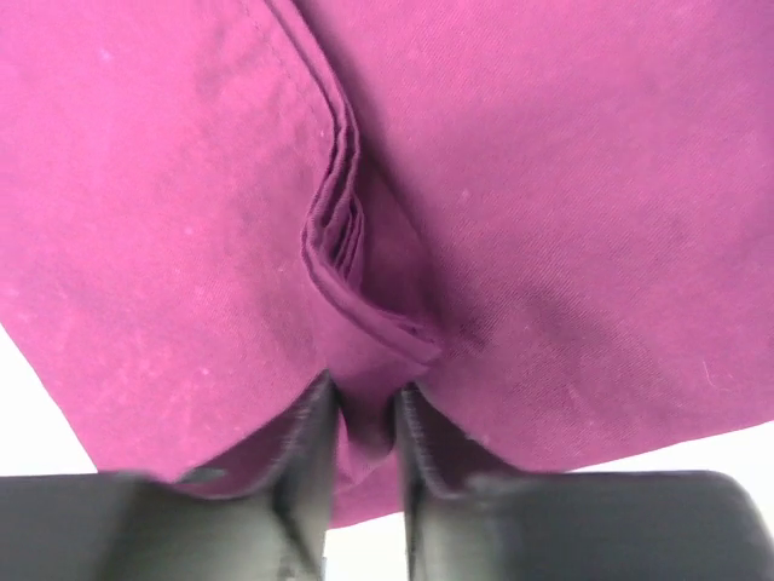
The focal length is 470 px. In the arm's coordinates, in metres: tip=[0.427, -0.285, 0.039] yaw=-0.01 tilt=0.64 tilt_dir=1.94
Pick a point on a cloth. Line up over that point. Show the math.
Cloth: at (503, 205)
Spot straight below the gripper: (368, 372)
Gap right in the image ≈ 0.038 m
Gap up in the image ≈ 0.052 m
Image right, in the arm's axes = (cos(yaw), sin(yaw)) = (cos(-0.01), sin(-0.01)) = (1.000, -0.010)
Image up, in the arm's axes = (-sin(yaw), cos(yaw)) = (0.010, 1.000)
Move = gap right × image right + gap up × image up = 0.038 × (1.000, -0.010) + 0.052 × (0.010, 1.000) = (0.039, 0.052) m
Goal = tip + move = (0.427, -0.285) + (0.039, 0.052) = (0.466, -0.233) m
Length of the move = √(0.039² + 0.052²) = 0.065 m
Already lined up (within 0.02 m)? 0.065 ≥ 0.02, so no
